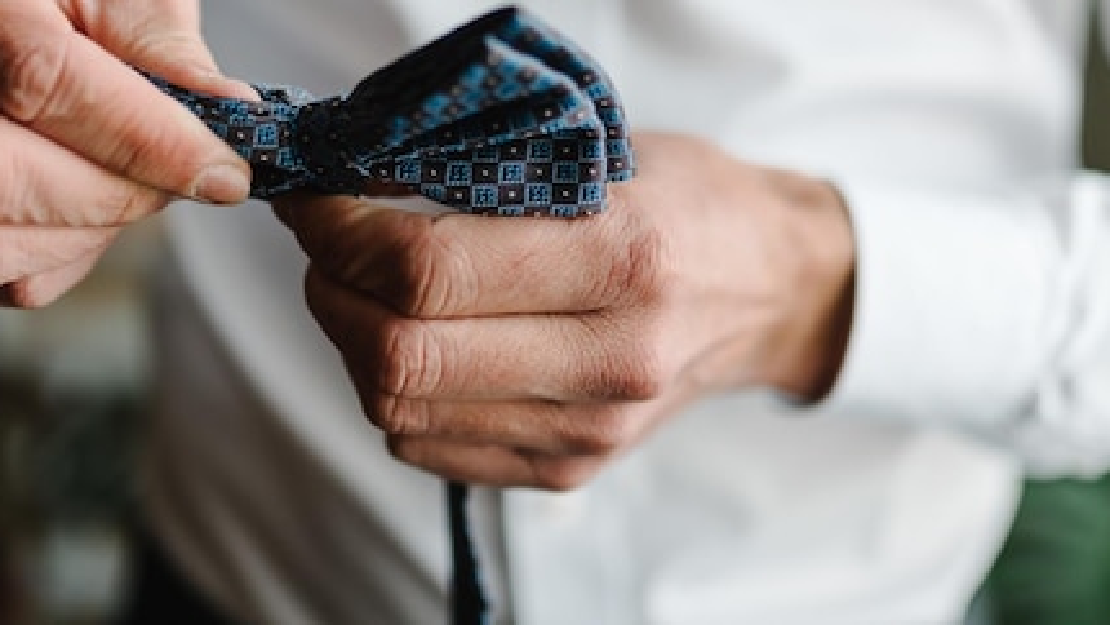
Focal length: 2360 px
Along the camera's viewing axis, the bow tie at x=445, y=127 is 18 inches out.
